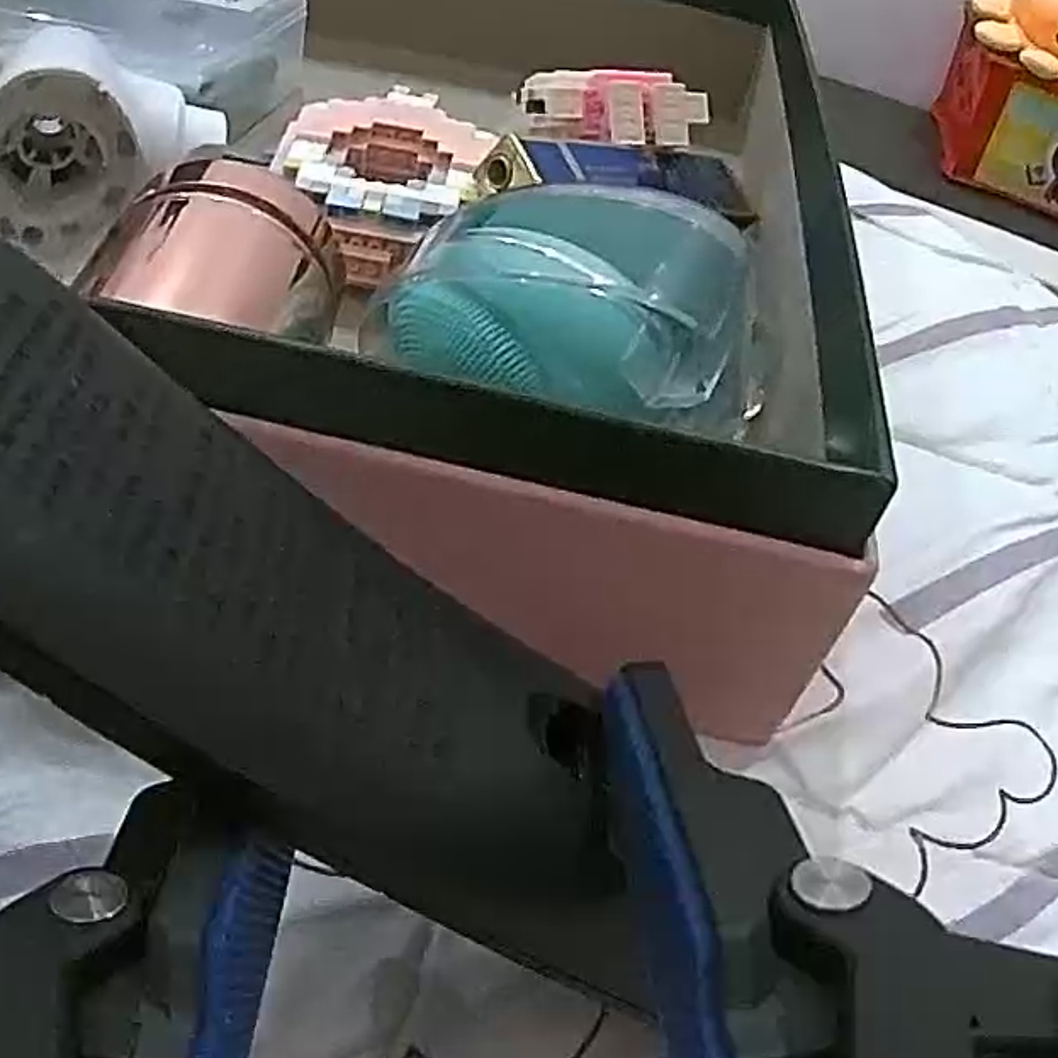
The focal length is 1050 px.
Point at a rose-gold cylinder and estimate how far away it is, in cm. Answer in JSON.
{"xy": [226, 243], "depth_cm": 17.3}
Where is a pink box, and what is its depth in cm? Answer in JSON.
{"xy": [595, 579], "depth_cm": 14.0}
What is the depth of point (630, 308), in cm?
16.6
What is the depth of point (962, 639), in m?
0.179
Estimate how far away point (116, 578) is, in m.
0.077
